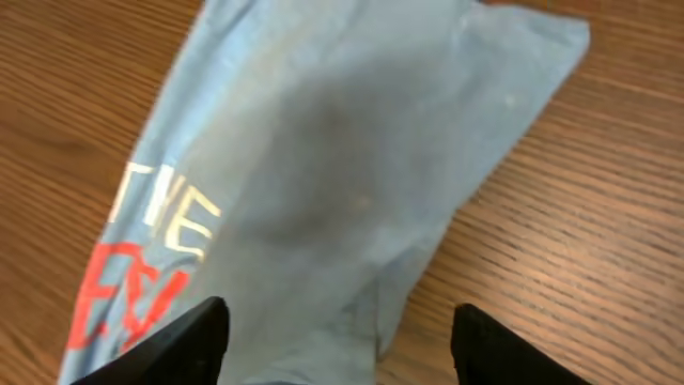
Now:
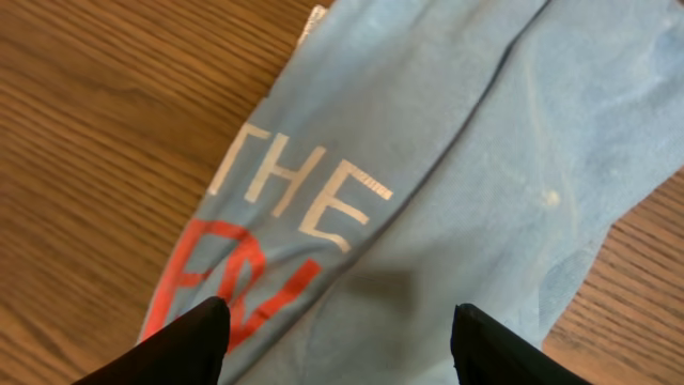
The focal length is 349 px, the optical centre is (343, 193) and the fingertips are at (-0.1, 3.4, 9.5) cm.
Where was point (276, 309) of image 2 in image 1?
[161, 314]
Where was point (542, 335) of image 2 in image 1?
[383, 328]
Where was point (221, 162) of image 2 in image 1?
[116, 195]
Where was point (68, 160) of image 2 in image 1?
[30, 203]
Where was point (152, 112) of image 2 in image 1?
[84, 159]
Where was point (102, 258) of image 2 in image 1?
[55, 279]
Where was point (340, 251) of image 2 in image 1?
[200, 261]
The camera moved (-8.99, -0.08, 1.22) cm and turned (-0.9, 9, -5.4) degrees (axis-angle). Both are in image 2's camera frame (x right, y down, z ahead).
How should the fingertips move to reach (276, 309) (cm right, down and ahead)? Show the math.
Same point in image 1: (161, 314)
Lens distortion: small
Corrected for the turn = (161, 314) rotated by (0.9, -9, 5.4) degrees = (74, 298)
Shift in x = 74 - 276 = -202 px
Pixels from centre = 74 - 343 = -269 px
Depth = (focal length * move right - pixels from centre * move ahead) / shift = (349 * (-8.99) - (-269) * 1.22) / (-202) = (-3137.51 - (-328.18)) / (-202) = -2809.33 / (-202) = 13.9 cm
Right of the camera = (x - centre x) * depth / focal length = (276 - 343) * 13.9 / 349 = -2.7 cm
Down from the camera = (y - centre y) * depth / focal length = (309 - 193) * 13.9 / 349 = 4.6 cm
Offset = (right, down, depth) - fingertips = (-2.7, 4.6, 13.9) - (-0.1, 3.4, 9.5) = (-2.6, 1.2, 4.4) cm
Between the fingers? no
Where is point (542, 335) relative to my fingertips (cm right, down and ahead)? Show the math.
Same point in image 1: (383, 328)
Lens distortion: small
Corrected for the turn = (383, 328) rotated by (0.9, -9, 5.4) degrees = (315, 322)
Shift in x = 315 - 542 = -227 px
Pixels from centre = 315 - 343 = -28 px
Depth = (focal length * move right - pixels from centre * move ahead) / shift = (349 * (-8.99) - (-28) * 1.22) / (-227) = (-3137.51 - (-34.16)) / (-227) = -3103.35 / (-227) = 13.7 cm
Right of the camera = (x - centre x) * depth / focal length = (542 - 343) * 13.7 / 349 = 7.8 cm
Down from the camera = (y - centre y) * depth / focal length = (335 - 193) * 13.7 / 349 = 5.6 cm
Offset = (right, down, depth) - fingertips = (7.8, 5.6, 13.7) - (-0.1, 3.4, 9.5) = (7.9, 2.2, 4.2) cm
Between the fingers? no
